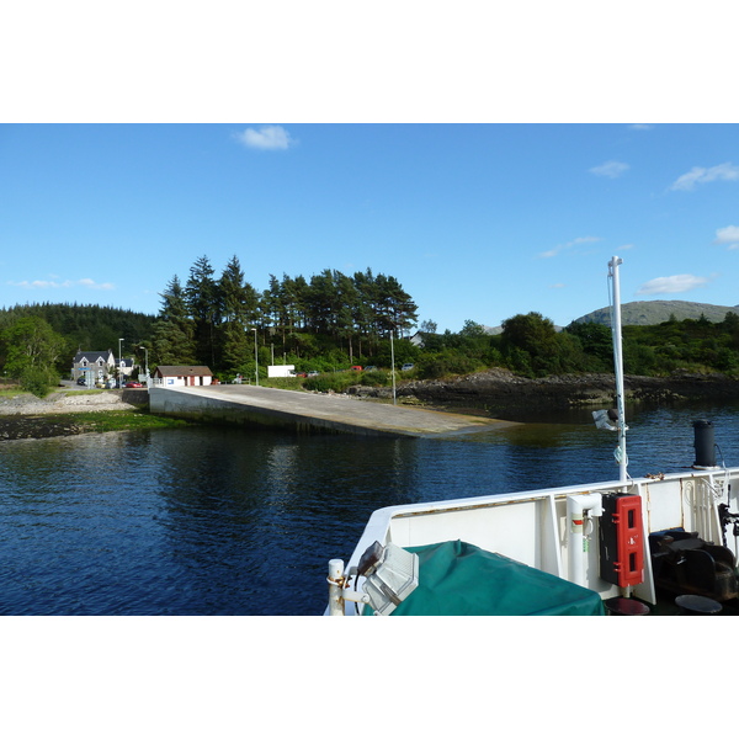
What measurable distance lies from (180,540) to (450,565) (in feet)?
31.0

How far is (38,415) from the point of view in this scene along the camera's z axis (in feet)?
122

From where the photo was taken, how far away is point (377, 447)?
22.8m

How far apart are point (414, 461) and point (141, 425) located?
810 inches

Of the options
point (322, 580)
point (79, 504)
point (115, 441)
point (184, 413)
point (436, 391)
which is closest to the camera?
point (322, 580)

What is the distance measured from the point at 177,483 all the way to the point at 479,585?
15795 millimetres

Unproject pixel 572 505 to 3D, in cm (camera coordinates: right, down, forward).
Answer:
(195, 131, 491)

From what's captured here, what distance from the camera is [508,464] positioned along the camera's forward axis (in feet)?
60.9

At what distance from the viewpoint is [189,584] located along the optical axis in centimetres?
897

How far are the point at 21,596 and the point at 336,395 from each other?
116 feet

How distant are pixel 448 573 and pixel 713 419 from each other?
3306 centimetres

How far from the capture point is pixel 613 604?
495cm

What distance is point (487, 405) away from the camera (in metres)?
40.4

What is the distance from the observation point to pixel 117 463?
20750 millimetres

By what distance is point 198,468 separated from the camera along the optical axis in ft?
64.5

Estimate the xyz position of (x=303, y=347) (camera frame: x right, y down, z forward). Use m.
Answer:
(-8.17, -2.67, 63.31)

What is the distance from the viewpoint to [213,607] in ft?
26.4

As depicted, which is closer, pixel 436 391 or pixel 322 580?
pixel 322 580

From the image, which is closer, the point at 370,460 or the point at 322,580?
the point at 322,580

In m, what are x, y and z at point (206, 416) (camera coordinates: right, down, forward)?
(-11.07, 3.22, 34.66)

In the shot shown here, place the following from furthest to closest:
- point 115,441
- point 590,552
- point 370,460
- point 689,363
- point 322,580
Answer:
1. point 689,363
2. point 115,441
3. point 370,460
4. point 322,580
5. point 590,552

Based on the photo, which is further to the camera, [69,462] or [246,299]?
[246,299]

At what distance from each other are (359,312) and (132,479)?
155 feet
